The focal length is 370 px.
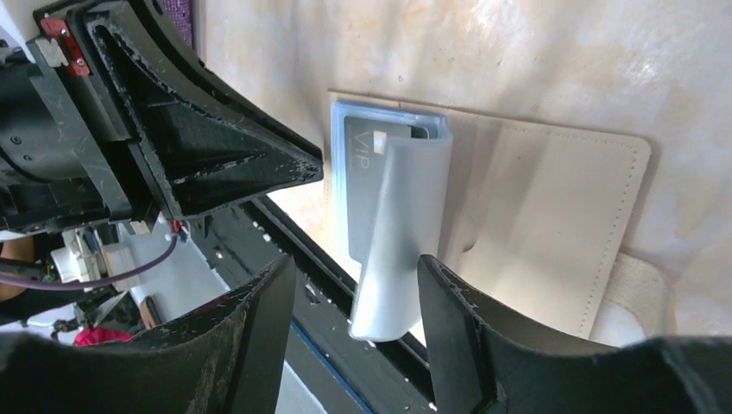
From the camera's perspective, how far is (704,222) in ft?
0.374

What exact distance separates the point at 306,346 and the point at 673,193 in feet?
0.912

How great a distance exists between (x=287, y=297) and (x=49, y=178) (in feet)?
0.435

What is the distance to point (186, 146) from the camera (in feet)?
0.604

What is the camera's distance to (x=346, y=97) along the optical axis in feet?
0.676

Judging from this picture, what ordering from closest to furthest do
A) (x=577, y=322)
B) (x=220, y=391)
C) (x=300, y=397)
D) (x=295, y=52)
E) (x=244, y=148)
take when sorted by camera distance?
(x=220, y=391) < (x=577, y=322) < (x=244, y=148) < (x=295, y=52) < (x=300, y=397)

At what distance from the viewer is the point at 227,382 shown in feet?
0.242

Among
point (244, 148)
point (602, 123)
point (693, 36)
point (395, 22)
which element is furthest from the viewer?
point (244, 148)

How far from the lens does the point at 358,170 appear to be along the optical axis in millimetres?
202

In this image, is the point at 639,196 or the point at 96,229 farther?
the point at 96,229

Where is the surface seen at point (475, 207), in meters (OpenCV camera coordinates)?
(0.049, -0.001, 0.169)

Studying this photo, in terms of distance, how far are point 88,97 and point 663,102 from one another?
0.674 ft

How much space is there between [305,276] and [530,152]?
20.3cm

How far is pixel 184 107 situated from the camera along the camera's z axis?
17.3 cm

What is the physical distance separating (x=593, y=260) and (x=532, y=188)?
3.5 centimetres

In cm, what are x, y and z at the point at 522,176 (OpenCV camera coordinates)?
(6.3, -1.3, 14.9)

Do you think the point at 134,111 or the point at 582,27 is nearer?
the point at 582,27

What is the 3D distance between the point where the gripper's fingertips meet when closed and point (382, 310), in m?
0.033

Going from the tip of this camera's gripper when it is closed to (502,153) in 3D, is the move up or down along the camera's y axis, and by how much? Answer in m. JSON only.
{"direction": "up", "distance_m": 0.044}

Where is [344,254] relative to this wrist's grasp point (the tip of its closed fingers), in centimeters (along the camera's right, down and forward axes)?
(-1.0, 0.9, 9.9)

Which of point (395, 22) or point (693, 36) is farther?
point (395, 22)

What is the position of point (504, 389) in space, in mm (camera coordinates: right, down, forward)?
(23, 30, 61)

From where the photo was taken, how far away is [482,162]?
0.524ft

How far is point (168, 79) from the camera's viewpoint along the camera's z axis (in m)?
0.158

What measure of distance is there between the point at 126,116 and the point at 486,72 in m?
0.149

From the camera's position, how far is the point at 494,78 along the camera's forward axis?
0.481ft

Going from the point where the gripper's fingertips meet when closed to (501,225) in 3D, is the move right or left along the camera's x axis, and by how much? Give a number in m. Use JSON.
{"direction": "right", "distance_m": 0.063}
